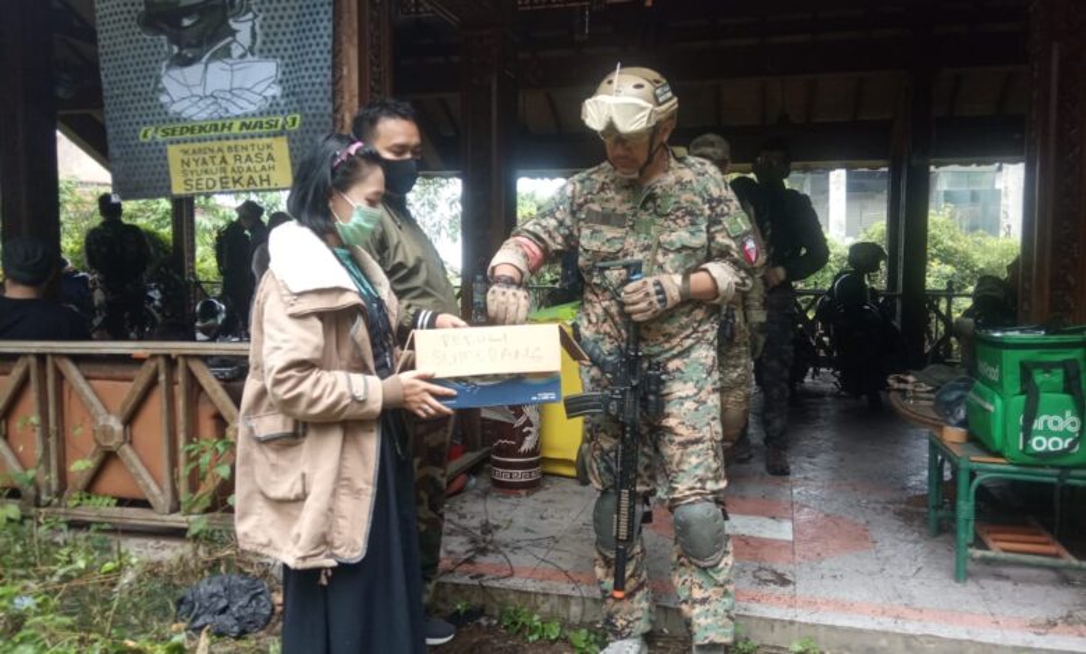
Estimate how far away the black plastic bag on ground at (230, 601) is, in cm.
308.6
